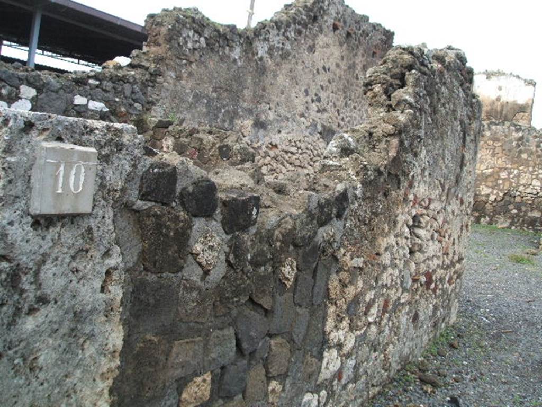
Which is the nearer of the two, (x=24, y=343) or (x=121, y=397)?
(x=24, y=343)

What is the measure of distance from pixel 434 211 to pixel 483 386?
1.42 metres

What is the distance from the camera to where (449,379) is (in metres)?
4.08

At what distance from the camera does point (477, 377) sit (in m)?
4.18

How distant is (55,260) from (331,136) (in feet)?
26.9

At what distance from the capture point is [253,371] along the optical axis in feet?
7.89

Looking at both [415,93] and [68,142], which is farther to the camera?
[415,93]

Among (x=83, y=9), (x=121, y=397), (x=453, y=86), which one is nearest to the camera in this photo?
(x=121, y=397)

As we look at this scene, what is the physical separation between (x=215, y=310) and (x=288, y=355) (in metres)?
0.70

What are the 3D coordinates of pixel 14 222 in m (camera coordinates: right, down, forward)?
(-0.67, 0.05, 1.38)

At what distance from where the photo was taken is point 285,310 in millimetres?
2590

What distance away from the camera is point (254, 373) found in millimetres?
2410

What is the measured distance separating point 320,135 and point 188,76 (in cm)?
303

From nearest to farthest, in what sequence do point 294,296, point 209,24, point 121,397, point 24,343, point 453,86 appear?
point 24,343 < point 121,397 < point 294,296 < point 453,86 < point 209,24

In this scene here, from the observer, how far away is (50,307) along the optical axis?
4.92 feet

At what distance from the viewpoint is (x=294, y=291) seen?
2.64 m

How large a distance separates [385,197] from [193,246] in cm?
190

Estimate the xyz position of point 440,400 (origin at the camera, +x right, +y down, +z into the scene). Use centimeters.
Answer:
(118, 137, 370)

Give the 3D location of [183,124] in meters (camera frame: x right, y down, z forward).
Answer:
(-1.10, -0.99, 6.68)

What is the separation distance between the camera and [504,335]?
5.27m

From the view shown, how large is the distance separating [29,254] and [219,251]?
0.82 metres

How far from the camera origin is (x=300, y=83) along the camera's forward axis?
867 centimetres

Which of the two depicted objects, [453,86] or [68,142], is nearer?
[68,142]
